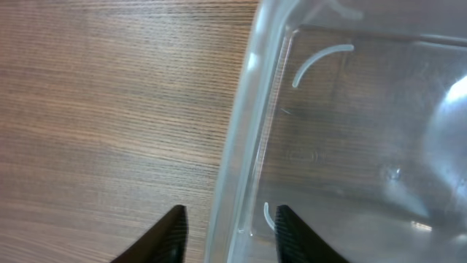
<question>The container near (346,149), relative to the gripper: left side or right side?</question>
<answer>right</answer>
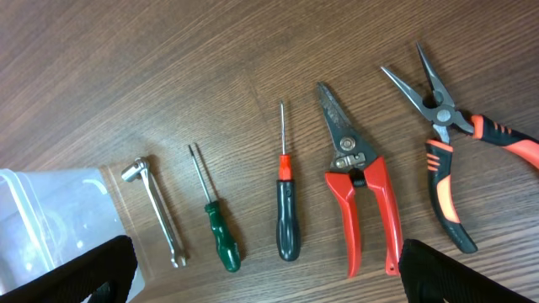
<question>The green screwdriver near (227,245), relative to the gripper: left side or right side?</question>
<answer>left</answer>
